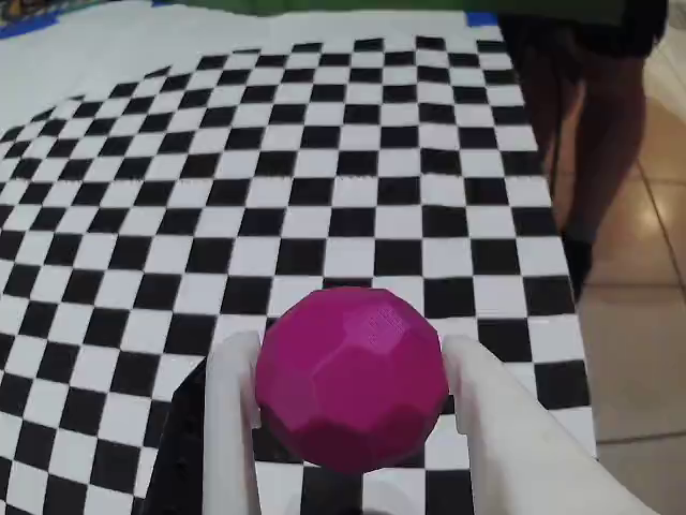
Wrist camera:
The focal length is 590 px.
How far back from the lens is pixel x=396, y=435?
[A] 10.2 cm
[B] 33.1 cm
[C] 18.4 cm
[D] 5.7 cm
[A] 10.2 cm

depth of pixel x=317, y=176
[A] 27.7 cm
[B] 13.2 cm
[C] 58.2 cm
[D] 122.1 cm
[A] 27.7 cm

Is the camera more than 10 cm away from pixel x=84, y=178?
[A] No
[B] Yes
[B] Yes

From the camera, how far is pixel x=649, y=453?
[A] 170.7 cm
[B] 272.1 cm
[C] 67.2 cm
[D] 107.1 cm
[C] 67.2 cm

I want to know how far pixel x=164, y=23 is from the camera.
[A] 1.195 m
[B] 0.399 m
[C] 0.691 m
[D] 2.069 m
[B] 0.399 m

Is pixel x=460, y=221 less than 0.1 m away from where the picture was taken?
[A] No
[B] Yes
[A] No

